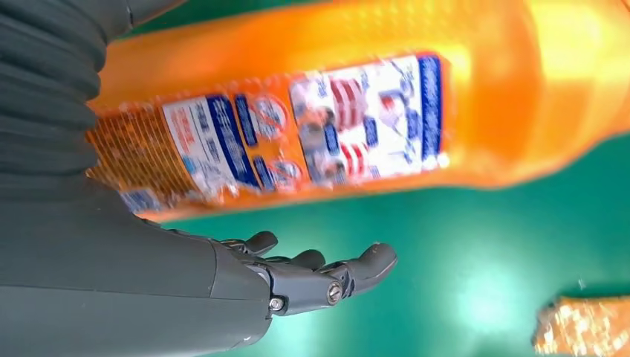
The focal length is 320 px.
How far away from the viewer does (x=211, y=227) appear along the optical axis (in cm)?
26.5

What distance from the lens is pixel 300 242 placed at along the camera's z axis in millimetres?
267

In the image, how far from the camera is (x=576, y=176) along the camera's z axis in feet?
0.68
